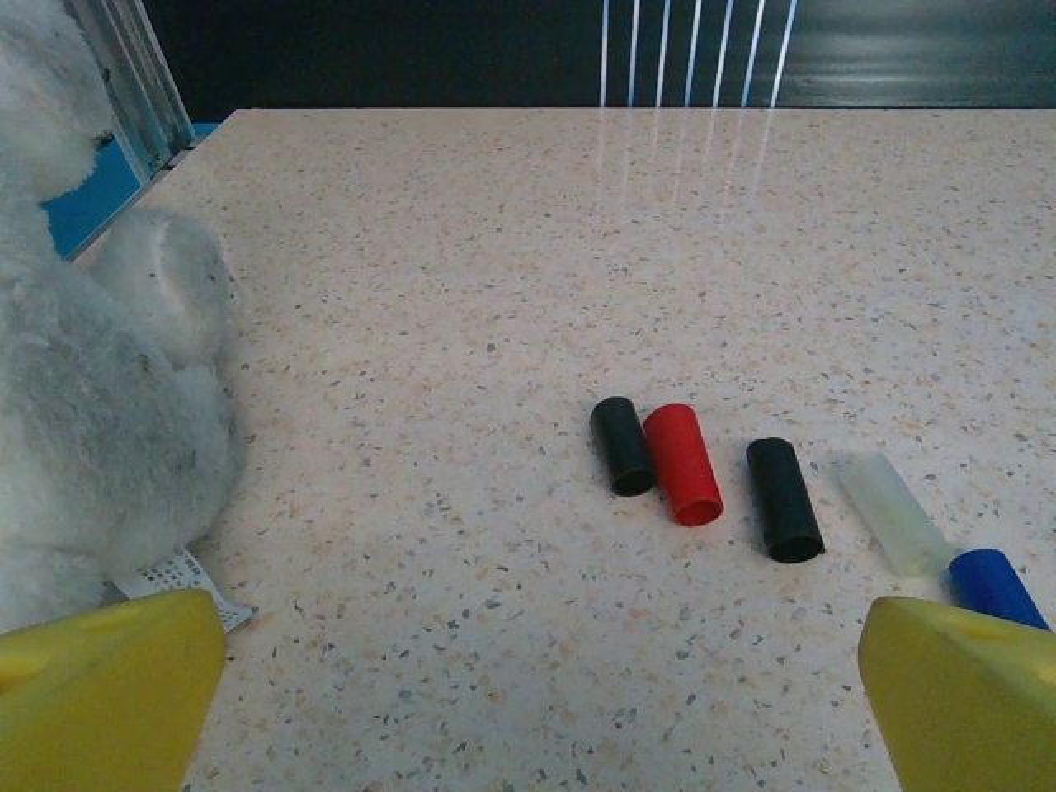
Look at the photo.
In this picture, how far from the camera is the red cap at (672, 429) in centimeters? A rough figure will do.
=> 20
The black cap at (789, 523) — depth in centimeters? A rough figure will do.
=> 18
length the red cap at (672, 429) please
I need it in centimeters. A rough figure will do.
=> 4
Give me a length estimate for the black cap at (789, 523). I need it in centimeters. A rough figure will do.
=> 4
